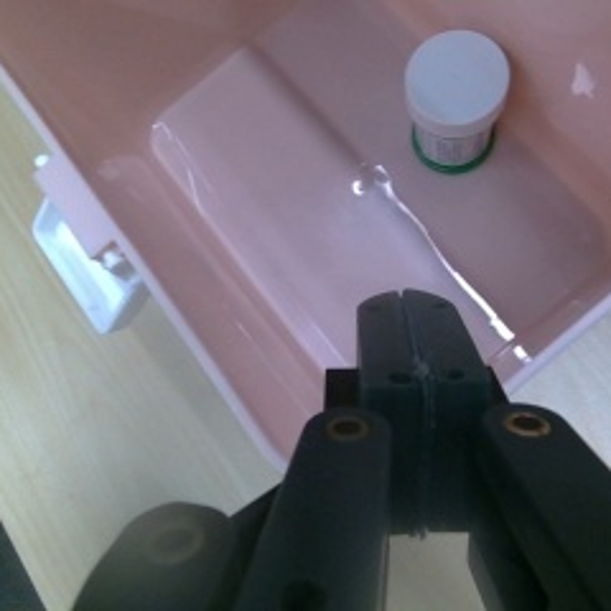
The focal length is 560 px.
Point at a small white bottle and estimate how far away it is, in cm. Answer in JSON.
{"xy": [456, 70], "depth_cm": 21.4}
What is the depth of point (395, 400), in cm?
8.1
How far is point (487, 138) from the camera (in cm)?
24.9
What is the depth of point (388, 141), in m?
0.27
